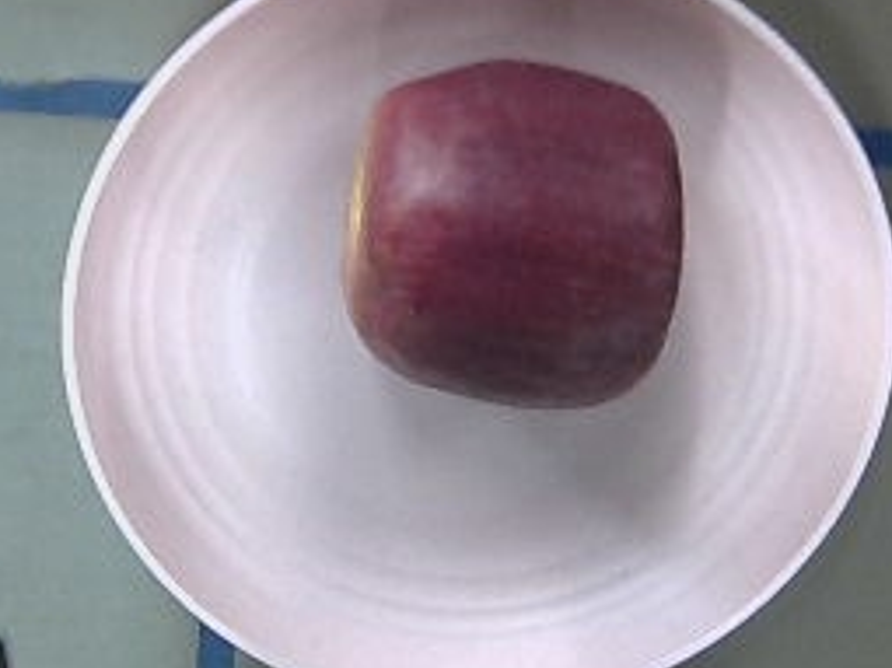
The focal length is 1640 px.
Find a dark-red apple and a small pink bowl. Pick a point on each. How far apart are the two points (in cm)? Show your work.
Dark-red apple: at (512, 225), depth ≈ 32.2 cm
Small pink bowl: at (418, 550), depth ≈ 42.4 cm
Difference in the image plane ≈ 8.2 cm
Depth difference = 42.4 - 32.2 = 10.2 cm
Straight-line distance = √(difference in the image plane² + depth difference²) = √(8.2² + 10.2²) = 13.1 cm
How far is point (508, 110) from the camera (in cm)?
33.3
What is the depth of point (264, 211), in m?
0.398
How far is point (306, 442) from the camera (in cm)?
41.6
